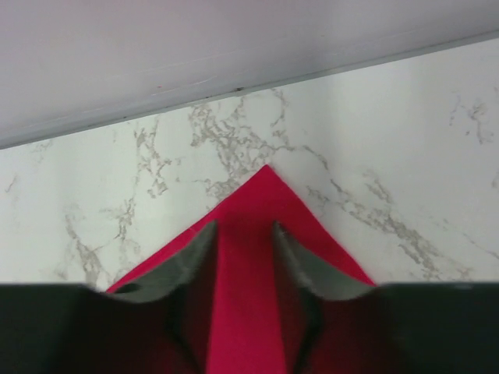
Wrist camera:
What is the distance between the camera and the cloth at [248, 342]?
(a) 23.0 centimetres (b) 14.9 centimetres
(b)
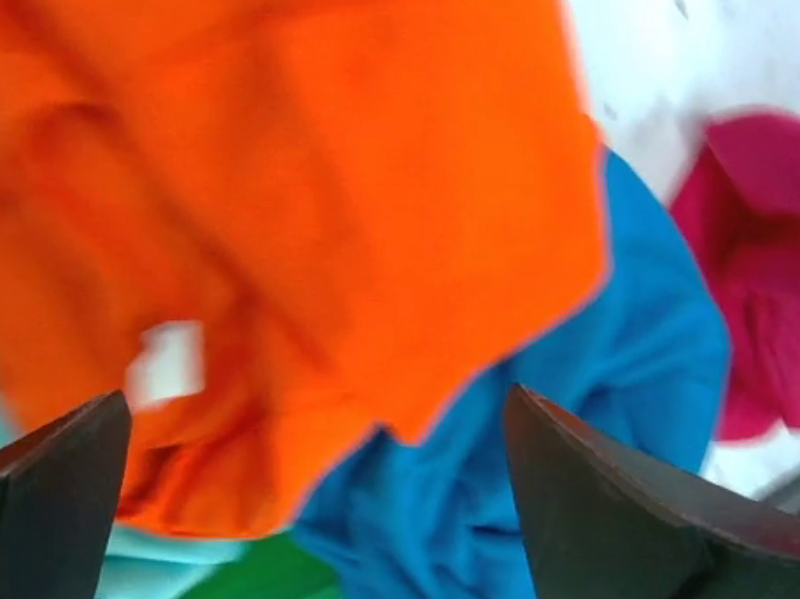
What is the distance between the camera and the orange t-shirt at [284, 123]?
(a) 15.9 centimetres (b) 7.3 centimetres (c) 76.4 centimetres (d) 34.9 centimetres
(a)
